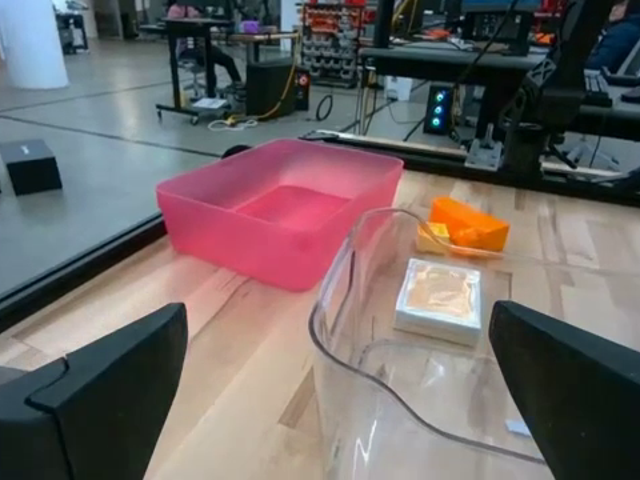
What is the distance between the camera and pixel (520, 140)?

Approximately 25.8 inches

How much is the distance from pixel (443, 263) to pixel (490, 146)?

Approximately 17.6 inches

Quick check: how far is pixel (26, 258) from pixel (520, 140)?

Approximately 87.1 inches

Which sits in front relative to the camera, pixel (130, 267) or pixel (490, 146)?

Pixel (130, 267)

What distance separates pixel (26, 258) from the camera?

Approximately 79.6 inches

